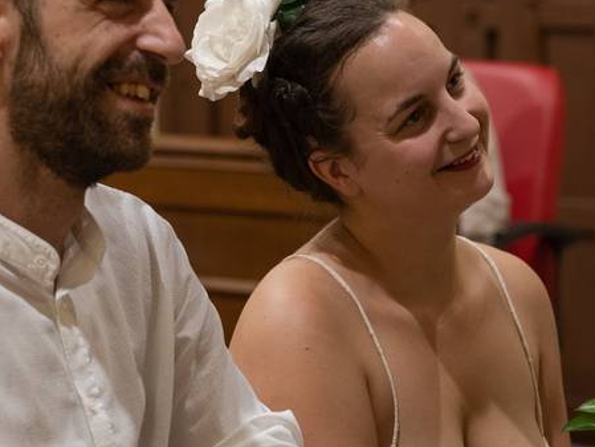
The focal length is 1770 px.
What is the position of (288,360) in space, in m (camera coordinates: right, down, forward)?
(-0.01, 0.16, 2.11)

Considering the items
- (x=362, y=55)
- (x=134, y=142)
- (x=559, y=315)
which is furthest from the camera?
(x=559, y=315)

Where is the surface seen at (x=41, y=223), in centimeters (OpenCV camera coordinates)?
(-25, 0, 173)

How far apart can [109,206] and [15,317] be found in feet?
0.79

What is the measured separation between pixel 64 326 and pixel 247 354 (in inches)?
16.9

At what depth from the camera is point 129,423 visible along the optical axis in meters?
1.78

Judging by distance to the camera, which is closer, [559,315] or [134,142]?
[134,142]

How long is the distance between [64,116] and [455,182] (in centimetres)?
60

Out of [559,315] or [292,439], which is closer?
[292,439]

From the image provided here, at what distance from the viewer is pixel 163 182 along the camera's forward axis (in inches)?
168

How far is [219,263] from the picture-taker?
4.22 metres

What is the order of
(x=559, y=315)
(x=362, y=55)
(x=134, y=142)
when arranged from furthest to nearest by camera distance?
(x=559, y=315) > (x=362, y=55) > (x=134, y=142)

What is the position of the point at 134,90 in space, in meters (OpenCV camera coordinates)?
(-0.15, -0.13, 1.67)

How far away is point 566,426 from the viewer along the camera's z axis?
2.03 metres

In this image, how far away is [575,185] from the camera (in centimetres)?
585

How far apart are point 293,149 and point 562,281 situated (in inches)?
150

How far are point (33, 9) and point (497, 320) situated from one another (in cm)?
88

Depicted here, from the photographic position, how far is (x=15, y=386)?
1682 millimetres

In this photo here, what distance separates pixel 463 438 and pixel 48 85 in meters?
0.82

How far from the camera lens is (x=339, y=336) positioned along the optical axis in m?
2.16

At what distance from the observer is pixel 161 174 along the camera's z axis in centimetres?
427

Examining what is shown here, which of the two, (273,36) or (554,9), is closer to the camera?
(273,36)

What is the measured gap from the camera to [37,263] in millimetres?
1725
